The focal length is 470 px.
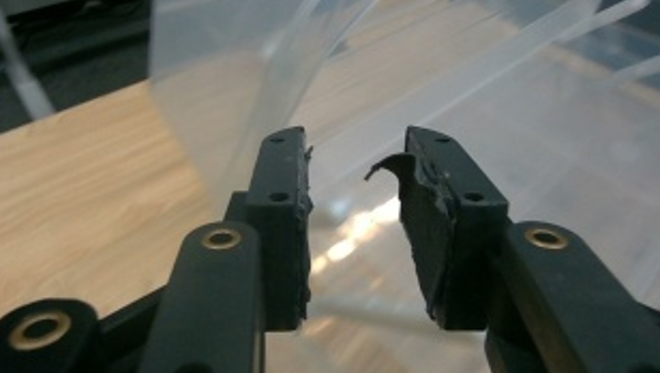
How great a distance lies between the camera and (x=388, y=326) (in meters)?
0.326

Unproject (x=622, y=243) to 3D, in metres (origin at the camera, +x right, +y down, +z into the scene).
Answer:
(0.241, 0.047, 0.387)

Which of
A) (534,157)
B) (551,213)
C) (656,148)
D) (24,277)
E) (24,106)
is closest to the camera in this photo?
(24,277)

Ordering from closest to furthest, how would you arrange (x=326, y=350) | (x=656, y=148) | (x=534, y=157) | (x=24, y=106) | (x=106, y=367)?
(x=106, y=367) < (x=326, y=350) < (x=534, y=157) < (x=656, y=148) < (x=24, y=106)

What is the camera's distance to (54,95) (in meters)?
1.579

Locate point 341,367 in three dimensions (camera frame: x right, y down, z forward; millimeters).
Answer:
(8, 117, 304)

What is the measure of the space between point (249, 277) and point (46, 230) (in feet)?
1.216

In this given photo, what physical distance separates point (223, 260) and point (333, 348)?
262mm

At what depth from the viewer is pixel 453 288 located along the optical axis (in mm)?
87

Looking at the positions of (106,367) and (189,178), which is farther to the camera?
(189,178)

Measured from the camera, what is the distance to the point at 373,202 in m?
0.400

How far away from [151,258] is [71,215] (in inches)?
3.37

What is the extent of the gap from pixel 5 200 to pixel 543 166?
0.481 m

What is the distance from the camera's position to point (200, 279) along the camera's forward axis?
0.066 meters

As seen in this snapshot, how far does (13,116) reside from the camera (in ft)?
4.870

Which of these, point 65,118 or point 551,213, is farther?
point 65,118

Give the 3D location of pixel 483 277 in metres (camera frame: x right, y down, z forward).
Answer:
(0.028, 0.017, 0.086)

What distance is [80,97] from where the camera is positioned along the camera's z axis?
1582 millimetres

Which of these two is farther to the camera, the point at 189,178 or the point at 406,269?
the point at 189,178

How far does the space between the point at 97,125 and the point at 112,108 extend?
1.22 inches

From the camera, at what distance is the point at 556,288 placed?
65mm

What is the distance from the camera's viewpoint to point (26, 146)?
17.01 inches

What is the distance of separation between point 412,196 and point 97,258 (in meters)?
0.317
